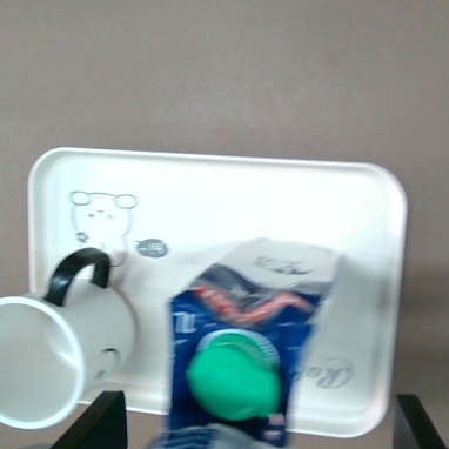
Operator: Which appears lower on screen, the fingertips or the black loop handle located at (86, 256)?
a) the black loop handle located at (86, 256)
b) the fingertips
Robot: b
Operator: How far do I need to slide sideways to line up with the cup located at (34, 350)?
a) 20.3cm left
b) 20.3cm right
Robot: a
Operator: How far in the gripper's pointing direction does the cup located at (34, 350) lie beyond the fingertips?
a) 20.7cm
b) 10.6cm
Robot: a
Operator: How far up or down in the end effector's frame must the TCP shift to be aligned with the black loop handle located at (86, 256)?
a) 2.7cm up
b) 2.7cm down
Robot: a
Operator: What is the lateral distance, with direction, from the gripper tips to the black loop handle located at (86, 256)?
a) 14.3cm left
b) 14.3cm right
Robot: a
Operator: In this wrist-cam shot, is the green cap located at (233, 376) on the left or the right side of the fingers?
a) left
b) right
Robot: a
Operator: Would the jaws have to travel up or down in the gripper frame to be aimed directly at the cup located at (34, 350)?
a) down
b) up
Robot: a
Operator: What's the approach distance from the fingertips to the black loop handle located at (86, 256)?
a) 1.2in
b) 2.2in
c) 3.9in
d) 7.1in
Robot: d
